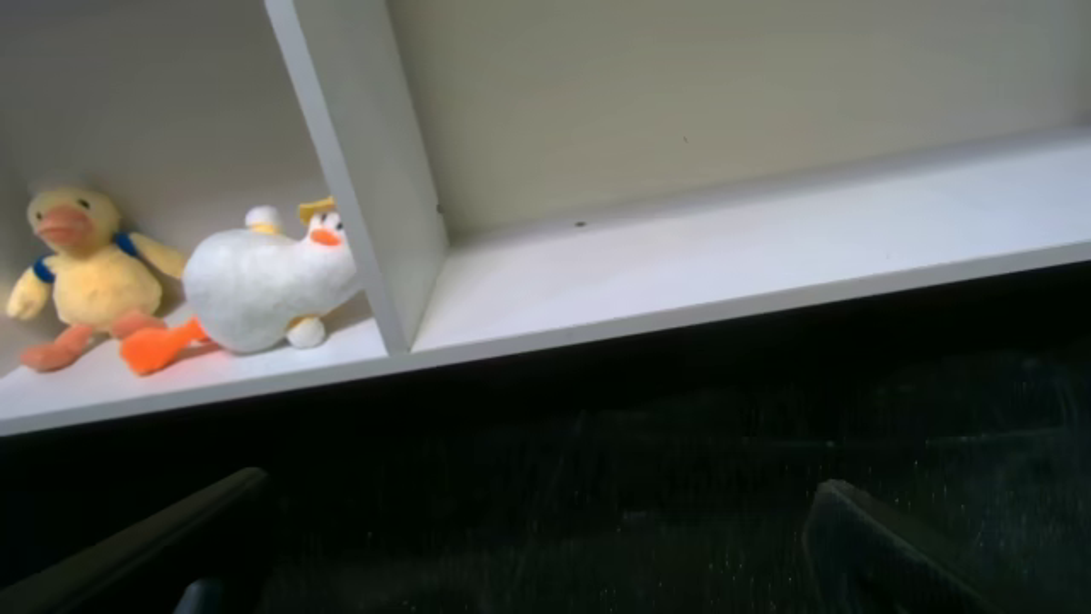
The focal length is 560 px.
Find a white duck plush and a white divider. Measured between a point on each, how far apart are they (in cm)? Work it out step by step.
White duck plush: at (258, 290), depth ≈ 31.9 cm
White divider: at (367, 171), depth ≈ 30.1 cm
Gap across the image ≈ 9.4 cm
Depth gap = 31.9 - 30.1 = 1.8 cm
Straight-line distance = √(gap across the image² + depth gap²) = √(9.4² + 1.8²) = 9.6 cm
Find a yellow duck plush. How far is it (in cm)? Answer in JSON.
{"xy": [77, 275], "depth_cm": 39.1}
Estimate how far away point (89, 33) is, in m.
0.378
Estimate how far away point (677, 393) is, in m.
0.374
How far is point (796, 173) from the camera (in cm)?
45.6
